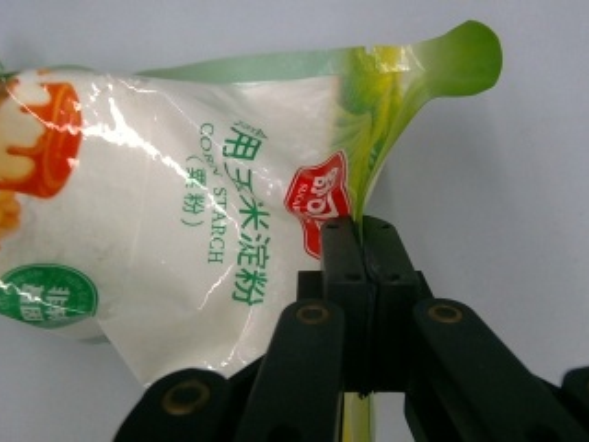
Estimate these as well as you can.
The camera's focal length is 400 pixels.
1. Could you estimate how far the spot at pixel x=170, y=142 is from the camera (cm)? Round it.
12 centimetres.
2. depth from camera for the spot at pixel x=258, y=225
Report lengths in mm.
It's about 124 millimetres away.
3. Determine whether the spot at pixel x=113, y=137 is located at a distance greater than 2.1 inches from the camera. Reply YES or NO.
YES
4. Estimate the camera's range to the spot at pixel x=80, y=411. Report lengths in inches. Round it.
7 inches.
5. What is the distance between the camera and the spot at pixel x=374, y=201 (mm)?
Approximately 169 millimetres.
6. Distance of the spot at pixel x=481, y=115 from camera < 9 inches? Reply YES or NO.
YES
